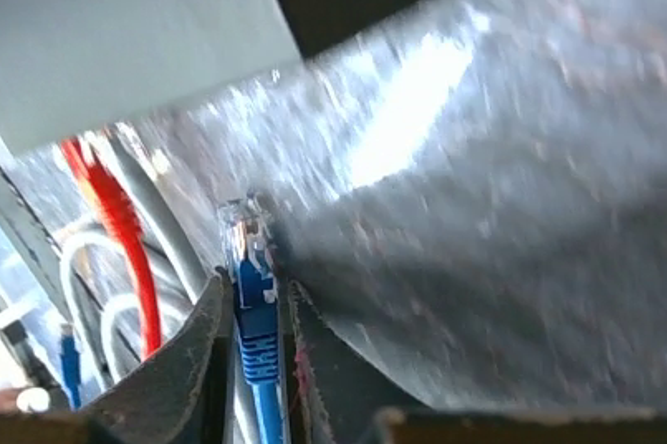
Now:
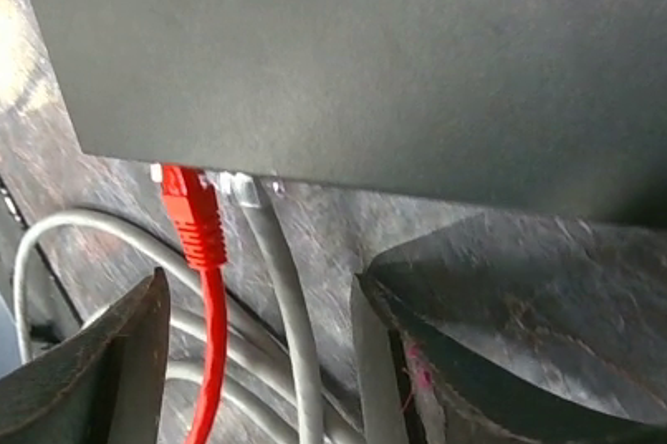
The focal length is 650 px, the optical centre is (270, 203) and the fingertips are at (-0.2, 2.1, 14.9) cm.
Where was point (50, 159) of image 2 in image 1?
[59, 196]
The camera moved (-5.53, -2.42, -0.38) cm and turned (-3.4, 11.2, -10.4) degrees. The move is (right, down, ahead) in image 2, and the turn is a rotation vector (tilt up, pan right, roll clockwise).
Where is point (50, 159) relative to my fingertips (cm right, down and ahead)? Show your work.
Match in image 1: (59, 196)
Lens distortion: small
Without the rotation = (59, 196) rotated by (3.4, -11.2, 10.4) degrees = (-85, 101)
Shift in x = -85 − 50 = -135 px
Pixels from centre = -85 − 270 = -355 px
Depth = (focal length × move right − pixels from centre × move ahead) ÷ shift = (650 × (-5.53) − (-355) × (-0.38)) ÷ (-135) = (-3594.5 − 134.9) ÷ (-135) = -3729.4 ÷ (-135) = 27.6 cm
Right of the camera = (x − centre x) × depth ÷ focal length = (50 − 270) × 27.6 ÷ 650 = -9.3 cm
Down from the camera = (y − centre y) × depth ÷ focal length = (159 − 203) × 27.6 ÷ 650 = -1.9 cm
Offset = (right, down, depth) − fingertips = (-9.3, -1.9, 27.6) − (-0.2, 2.1, 14.9) = (-9.1, -4.0, 12.7) cm
Between the fingers? no
